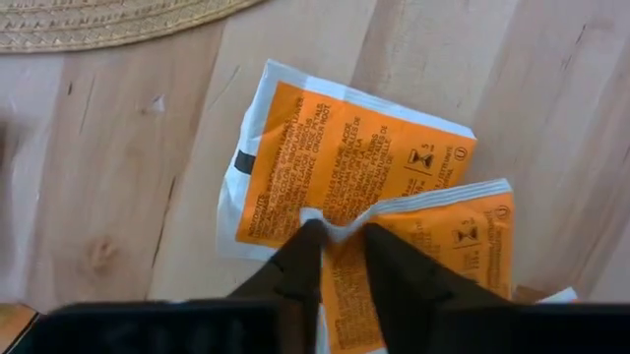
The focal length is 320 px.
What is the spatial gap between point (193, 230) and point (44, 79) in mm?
67

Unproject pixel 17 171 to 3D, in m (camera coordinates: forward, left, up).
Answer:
(0.105, 0.100, 0.003)

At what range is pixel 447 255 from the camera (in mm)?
107

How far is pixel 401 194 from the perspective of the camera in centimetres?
11.6

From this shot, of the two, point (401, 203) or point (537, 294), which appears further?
point (537, 294)

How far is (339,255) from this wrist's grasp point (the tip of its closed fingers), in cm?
0.8

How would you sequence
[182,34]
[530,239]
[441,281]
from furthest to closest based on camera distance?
[530,239], [182,34], [441,281]

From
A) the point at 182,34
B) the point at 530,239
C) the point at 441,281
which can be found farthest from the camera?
the point at 530,239

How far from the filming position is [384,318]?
8.5 cm

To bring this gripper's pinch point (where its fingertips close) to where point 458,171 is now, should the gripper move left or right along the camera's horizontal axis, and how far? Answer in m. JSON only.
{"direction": "right", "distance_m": 0.041}

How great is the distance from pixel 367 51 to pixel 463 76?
3.6 centimetres

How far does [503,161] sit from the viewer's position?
0.400ft

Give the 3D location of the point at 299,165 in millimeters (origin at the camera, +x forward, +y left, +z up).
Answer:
(111, 6, 5)

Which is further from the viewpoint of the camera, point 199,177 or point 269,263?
point 199,177

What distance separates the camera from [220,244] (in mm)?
116

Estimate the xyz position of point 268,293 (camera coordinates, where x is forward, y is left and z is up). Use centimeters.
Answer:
(6.1, 0.9, -2.2)

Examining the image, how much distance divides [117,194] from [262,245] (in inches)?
2.09

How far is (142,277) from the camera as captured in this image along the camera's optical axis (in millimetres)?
117

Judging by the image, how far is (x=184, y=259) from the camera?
11.7 cm

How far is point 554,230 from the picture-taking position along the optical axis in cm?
13.0

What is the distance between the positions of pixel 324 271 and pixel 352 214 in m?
0.022

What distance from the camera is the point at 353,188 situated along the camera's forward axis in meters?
0.114

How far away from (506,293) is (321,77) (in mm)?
101

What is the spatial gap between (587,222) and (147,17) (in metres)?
0.182

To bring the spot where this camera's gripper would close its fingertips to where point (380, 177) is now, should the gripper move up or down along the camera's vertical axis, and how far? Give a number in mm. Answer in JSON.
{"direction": "up", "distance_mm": 20}

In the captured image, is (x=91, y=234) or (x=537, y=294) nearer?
(x=91, y=234)

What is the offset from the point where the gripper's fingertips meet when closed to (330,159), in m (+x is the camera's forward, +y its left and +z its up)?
(0.002, 0.006, 0.026)
